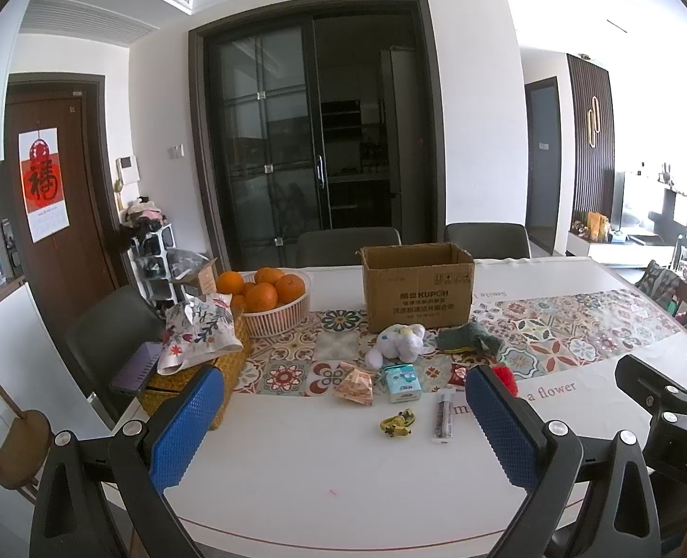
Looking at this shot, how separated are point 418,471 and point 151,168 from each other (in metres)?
2.260

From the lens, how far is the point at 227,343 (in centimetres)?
41.2

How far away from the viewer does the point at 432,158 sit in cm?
163.4

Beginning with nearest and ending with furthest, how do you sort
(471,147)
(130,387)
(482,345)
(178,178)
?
(130,387)
(482,345)
(471,147)
(178,178)

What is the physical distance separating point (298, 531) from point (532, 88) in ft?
14.309

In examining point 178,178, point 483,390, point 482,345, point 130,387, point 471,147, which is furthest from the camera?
point 178,178

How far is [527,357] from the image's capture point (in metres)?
0.493

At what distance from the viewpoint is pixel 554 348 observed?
49.8cm

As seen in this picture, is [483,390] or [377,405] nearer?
[483,390]

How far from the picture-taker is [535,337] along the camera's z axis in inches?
21.43

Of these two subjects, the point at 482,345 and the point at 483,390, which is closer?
the point at 483,390

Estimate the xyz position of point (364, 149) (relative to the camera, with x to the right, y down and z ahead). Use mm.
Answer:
(145, -903, 1896)

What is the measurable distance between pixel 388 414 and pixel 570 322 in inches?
20.90

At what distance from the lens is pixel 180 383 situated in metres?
0.382

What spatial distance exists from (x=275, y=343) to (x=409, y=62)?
1899 millimetres

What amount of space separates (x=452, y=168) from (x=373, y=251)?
4.002 feet

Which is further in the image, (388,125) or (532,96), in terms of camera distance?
(532,96)

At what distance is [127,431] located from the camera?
0.198 feet

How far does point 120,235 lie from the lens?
153.0 centimetres

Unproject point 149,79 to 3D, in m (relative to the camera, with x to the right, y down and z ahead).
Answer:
(-1.389, -1.434, 1.370)

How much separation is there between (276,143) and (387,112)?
74.7 cm

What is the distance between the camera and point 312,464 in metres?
0.350

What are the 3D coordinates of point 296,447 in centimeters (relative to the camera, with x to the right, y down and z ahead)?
(-7.0, 25.0, 37.9)
